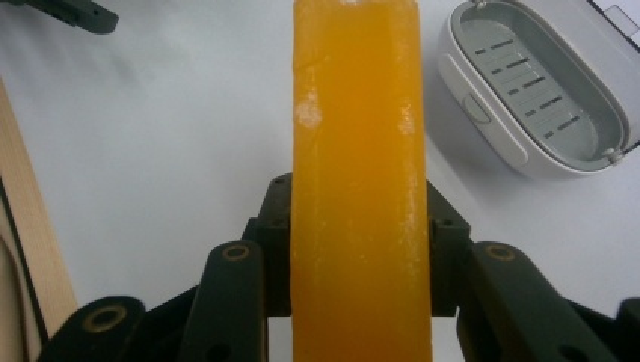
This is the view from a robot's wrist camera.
Question: Looking at this photo, is the orange soap bar at pixel [358, 174] or the open white soap case at pixel [539, 91] farther from where the picture was taken?
Answer: open white soap case

Question: Looking at this photo, is pixel [135, 49] or pixel [557, 242] farther from where the picture was taken?
Answer: pixel [135, 49]

Question: Looking at this photo, is pixel [577, 23] or pixel [387, 23] farther from where the picture was taken?
Answer: pixel [577, 23]

Question: Pixel [221, 80] — depth in cm? Number only.
Answer: 23.9

Question: Tell me the distance between the camera and pixel [150, 128]. (Unit: cm) Number only.
Answer: 22.7

Question: distance camera pixel [175, 23]
(Unit: cm) Number only.
Answer: 25.1

Question: distance pixel [557, 242] and the open white soap case at pixel [539, 91]
(Unit: cm) Number only.
Answer: 9.8

Question: From the orange soap bar at pixel [358, 174], how far is pixel [577, 23] in cm? Number only.
Answer: 20.9

